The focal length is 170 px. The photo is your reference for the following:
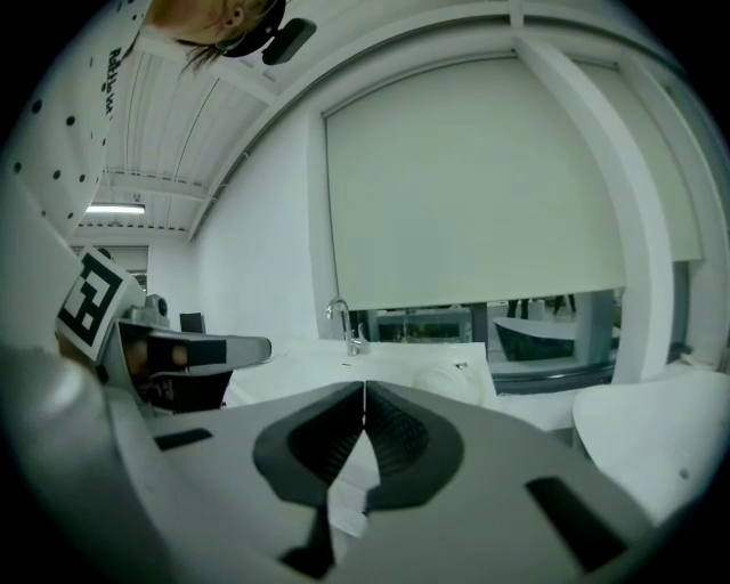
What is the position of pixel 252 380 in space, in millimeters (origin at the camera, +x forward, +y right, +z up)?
(556, -438, -329)

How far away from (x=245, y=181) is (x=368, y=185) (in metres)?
1.372

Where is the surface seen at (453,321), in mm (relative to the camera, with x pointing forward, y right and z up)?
(1255, 674, -204)

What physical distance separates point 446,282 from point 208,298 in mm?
3054

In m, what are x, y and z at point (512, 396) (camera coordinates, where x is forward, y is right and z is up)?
(0.652, 0.749, -0.521)

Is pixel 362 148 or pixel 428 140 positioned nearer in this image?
pixel 428 140

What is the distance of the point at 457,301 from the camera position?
0.701 metres

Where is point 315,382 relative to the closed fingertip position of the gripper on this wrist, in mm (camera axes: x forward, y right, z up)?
(510, -192, -289)

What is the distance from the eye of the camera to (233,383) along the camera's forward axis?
1.421 ft

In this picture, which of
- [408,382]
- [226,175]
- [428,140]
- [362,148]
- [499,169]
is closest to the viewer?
[408,382]

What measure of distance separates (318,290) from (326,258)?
20.5 centimetres

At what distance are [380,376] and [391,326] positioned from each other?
0.977 meters

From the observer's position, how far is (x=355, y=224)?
93.3 centimetres

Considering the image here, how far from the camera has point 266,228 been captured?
1.098 meters

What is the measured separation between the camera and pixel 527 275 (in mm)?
551

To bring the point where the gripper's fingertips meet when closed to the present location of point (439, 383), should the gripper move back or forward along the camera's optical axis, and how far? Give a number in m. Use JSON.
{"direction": "forward", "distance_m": 0.233}

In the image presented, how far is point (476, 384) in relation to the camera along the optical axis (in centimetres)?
31.8

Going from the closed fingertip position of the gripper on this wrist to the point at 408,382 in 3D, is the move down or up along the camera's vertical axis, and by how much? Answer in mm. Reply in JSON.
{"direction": "down", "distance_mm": 204}

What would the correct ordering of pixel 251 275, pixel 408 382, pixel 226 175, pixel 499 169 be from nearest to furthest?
pixel 408 382
pixel 499 169
pixel 251 275
pixel 226 175

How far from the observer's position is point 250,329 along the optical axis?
130.1cm

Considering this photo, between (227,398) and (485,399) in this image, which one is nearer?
(485,399)

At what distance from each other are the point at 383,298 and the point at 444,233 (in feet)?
1.392

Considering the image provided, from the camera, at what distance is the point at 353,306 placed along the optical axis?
3.191ft

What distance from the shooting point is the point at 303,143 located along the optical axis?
896 mm

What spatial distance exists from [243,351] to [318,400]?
9.8 centimetres

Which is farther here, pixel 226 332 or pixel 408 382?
pixel 226 332

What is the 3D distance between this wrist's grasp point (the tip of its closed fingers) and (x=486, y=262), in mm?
754
